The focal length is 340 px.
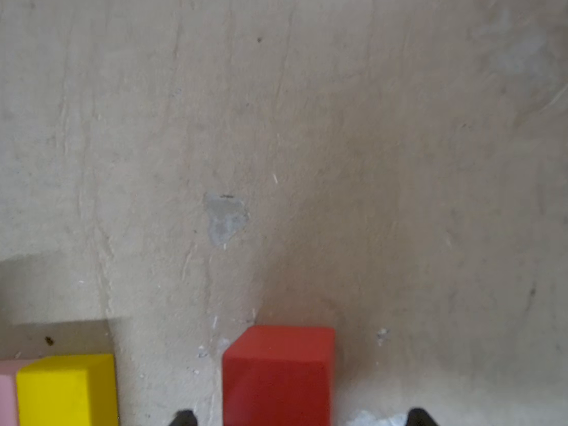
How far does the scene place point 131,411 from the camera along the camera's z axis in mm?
129

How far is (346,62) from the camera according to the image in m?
0.12

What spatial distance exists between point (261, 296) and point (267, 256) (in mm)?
13

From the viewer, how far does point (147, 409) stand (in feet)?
0.42

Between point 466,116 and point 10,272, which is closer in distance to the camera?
point 466,116

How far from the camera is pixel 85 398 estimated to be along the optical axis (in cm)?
11.6

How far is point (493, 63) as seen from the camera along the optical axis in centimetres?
11.2

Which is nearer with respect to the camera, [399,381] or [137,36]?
[399,381]

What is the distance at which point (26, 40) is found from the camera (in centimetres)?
14.5

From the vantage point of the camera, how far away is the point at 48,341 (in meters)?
0.14

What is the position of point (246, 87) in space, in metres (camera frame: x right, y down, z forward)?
(-0.013, -0.041, 0.127)

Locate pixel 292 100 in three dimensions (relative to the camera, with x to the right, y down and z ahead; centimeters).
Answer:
(0.3, -3.6, 12.3)

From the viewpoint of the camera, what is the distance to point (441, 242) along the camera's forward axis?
112 mm

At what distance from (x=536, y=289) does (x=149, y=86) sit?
0.15m

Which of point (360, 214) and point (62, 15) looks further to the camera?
point (62, 15)

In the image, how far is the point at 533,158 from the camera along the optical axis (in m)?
0.11

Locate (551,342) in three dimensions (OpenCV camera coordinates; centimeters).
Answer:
(8.5, 3.9, 10.4)

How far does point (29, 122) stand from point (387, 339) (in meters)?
0.16

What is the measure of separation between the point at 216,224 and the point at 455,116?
88mm

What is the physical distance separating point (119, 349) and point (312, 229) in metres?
0.08
